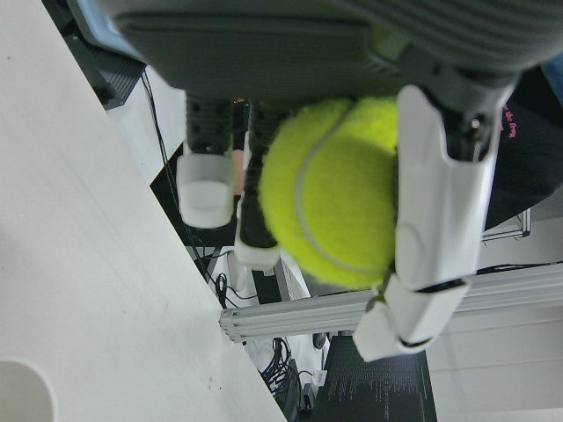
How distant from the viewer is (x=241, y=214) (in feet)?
0.50

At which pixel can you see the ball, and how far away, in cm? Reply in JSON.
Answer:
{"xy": [334, 194], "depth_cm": 10.4}

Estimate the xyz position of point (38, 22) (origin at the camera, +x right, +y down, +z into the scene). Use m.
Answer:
(-0.255, -0.195, 0.422)

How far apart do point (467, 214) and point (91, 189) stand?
44.8cm

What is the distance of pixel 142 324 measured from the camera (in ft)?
1.62

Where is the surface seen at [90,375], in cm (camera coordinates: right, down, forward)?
(-19.5, 16.9, 41.1)

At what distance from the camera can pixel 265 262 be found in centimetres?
16.4

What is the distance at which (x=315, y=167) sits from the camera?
104 mm

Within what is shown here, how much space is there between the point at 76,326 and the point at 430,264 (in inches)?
16.09

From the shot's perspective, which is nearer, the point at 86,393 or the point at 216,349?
the point at 86,393

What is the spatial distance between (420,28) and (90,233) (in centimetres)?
44.9

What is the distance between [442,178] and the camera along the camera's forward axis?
0.08 meters

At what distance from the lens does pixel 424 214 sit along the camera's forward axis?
3.36 inches

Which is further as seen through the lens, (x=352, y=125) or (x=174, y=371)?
(x=174, y=371)

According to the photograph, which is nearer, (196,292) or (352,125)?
(352,125)

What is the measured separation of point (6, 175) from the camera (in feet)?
1.19

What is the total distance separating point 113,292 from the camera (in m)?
0.46

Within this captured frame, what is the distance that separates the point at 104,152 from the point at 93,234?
102 mm
